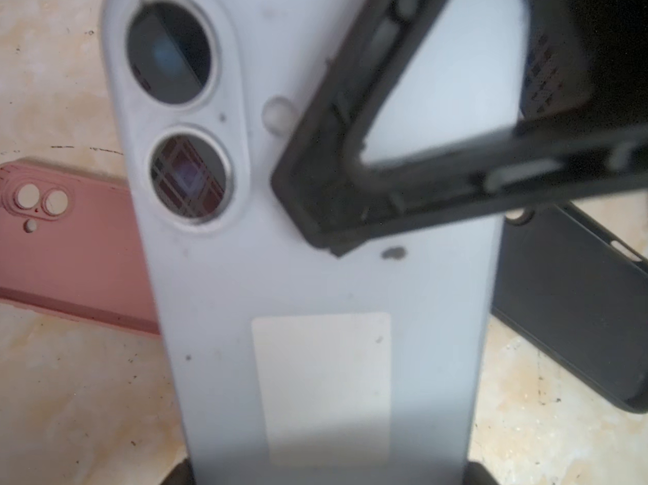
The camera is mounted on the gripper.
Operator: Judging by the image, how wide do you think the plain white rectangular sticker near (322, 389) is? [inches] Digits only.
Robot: 1.2
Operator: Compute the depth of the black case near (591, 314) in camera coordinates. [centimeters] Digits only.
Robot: 19.8
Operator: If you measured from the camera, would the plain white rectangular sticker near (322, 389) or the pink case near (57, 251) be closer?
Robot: plain white rectangular sticker
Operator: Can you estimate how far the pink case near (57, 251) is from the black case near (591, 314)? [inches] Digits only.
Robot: 12.2
